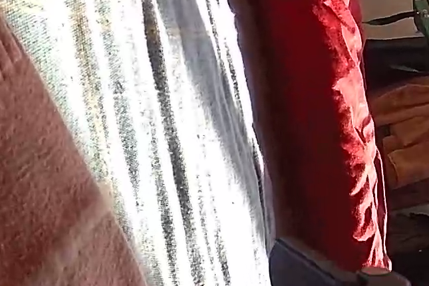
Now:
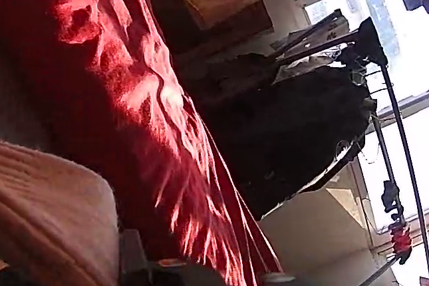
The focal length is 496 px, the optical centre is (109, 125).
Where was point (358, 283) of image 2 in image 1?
out of view
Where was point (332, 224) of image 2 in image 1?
out of view
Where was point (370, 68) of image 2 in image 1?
out of view
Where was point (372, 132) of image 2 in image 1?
out of view
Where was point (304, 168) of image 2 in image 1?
out of view
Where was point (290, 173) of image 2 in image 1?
out of view
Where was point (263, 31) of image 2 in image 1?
out of view
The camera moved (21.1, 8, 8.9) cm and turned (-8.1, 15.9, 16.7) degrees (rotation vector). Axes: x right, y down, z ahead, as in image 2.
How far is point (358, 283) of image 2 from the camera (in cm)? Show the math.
In image 1: out of view, so can't triangulate
Depth by eye ~ 238.7 cm
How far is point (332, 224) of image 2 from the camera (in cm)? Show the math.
In image 1: out of view, so can't triangulate
Depth by eye ~ 256.6 cm
